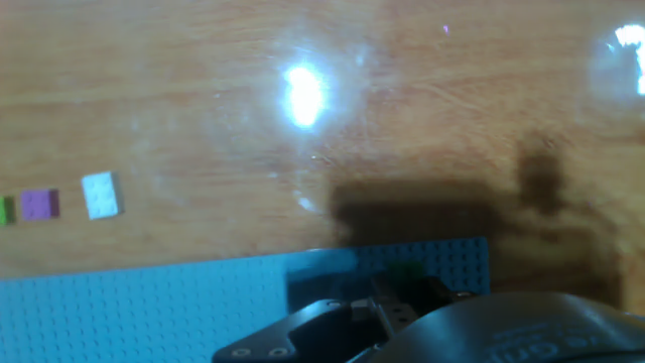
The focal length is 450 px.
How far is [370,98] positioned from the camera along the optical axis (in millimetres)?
272

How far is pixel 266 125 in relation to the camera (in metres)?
0.272

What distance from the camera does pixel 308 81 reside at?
271mm

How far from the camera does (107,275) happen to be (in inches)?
10.78

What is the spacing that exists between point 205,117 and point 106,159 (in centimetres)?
6.4

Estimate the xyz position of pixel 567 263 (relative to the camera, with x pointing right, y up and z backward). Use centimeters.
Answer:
(14.8, -5.0, -28.3)

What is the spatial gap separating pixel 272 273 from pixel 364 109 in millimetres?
113

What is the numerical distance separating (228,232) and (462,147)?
15.1 centimetres

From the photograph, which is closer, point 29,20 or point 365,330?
point 365,330

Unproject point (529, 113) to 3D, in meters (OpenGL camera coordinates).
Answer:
(0.120, 0.042, -0.274)

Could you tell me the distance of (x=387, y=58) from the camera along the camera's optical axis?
0.886 feet

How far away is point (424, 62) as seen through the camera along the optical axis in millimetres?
271

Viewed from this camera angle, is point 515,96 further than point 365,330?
Yes

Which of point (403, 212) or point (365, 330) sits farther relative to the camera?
point (403, 212)

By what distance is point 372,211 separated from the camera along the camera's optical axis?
0.278 meters

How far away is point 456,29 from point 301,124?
106 mm

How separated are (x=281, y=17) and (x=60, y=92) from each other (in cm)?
13.7

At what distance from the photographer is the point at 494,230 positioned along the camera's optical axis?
280mm

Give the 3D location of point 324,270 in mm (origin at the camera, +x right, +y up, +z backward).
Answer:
(-3, -53, -276)

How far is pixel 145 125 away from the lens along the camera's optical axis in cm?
27.1

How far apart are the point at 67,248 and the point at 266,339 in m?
0.218
